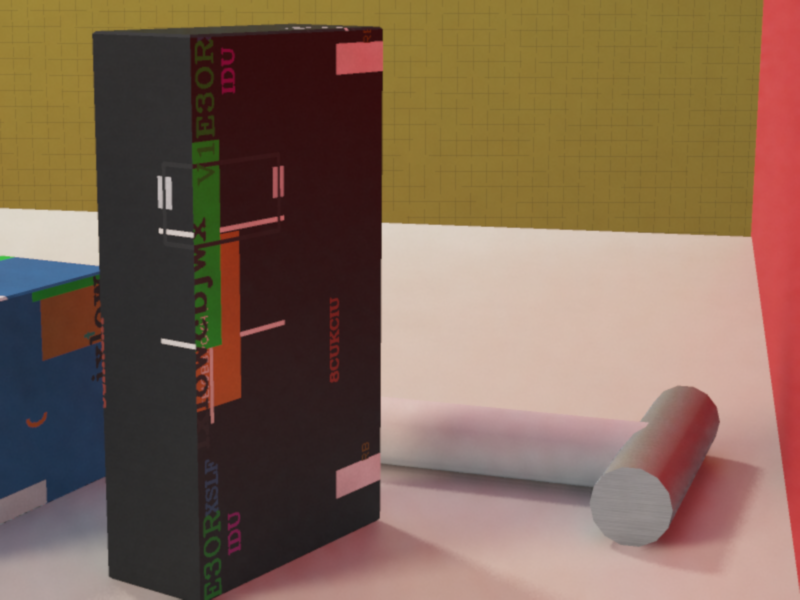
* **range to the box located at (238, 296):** 18.3 inches
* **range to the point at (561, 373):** 29.2 inches
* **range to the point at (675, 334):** 32.4 inches
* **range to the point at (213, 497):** 18.4 inches
